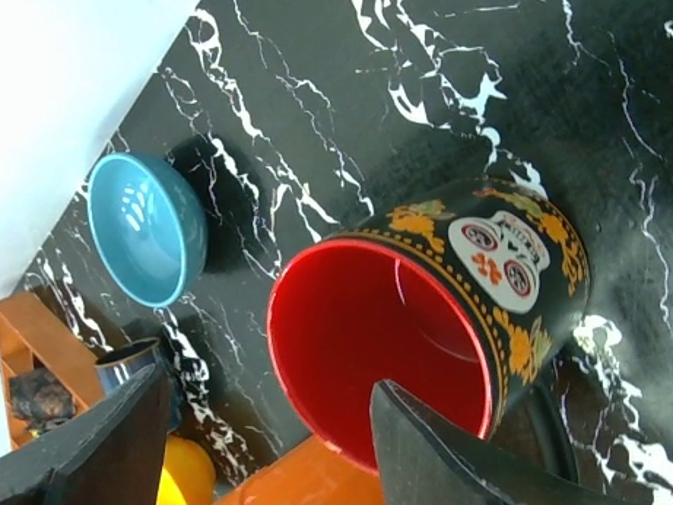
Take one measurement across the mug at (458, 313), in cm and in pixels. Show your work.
Actual size ~ 14.7 cm
Opposite edges: (284, 388), (586, 260)
Apparent size = sqrt((586 - 284)**2 + (388 - 260)**2) = 328 px
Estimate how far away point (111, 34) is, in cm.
34.3
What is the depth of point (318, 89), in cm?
32.3
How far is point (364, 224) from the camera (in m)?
0.221
